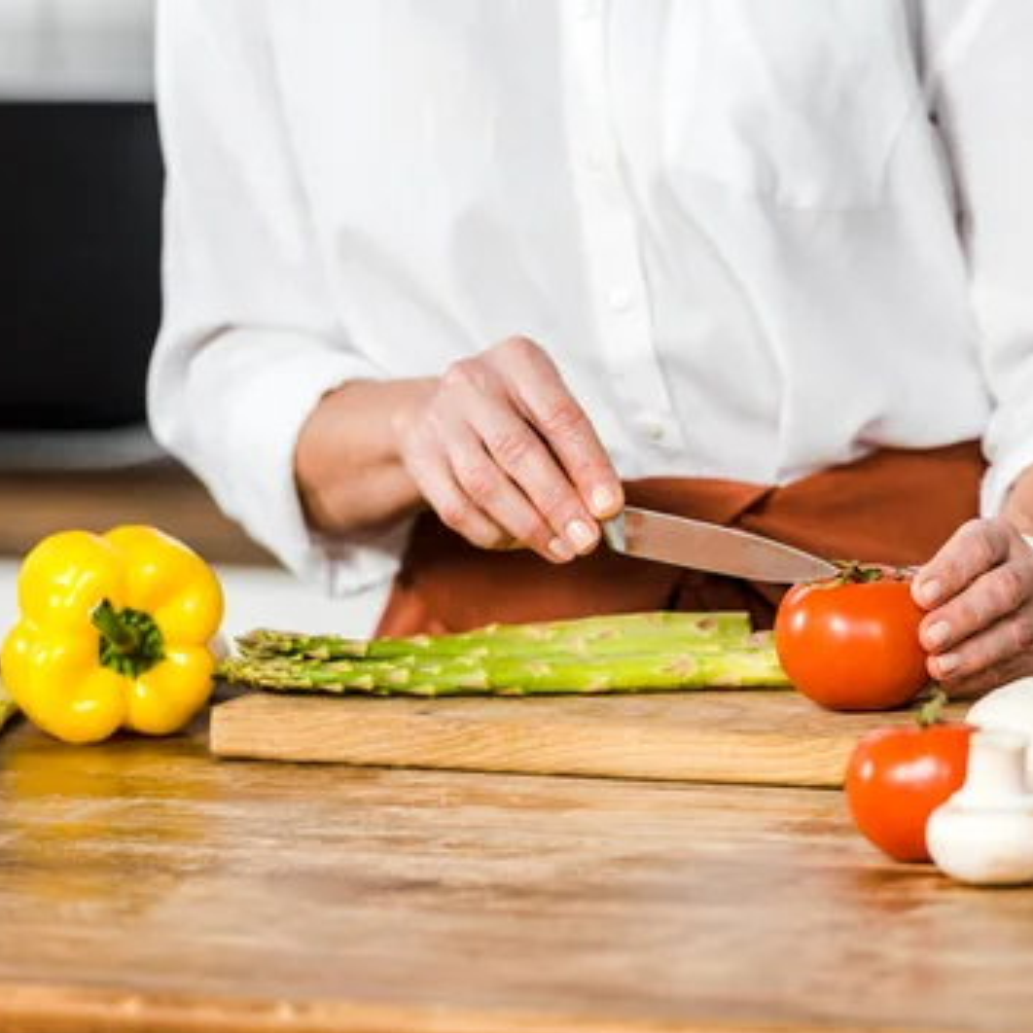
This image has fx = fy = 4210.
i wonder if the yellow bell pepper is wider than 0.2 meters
nope
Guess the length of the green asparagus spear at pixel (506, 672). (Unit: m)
0.22 meters
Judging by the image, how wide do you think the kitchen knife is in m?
0.02 meters
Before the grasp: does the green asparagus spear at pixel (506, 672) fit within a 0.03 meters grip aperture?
yep
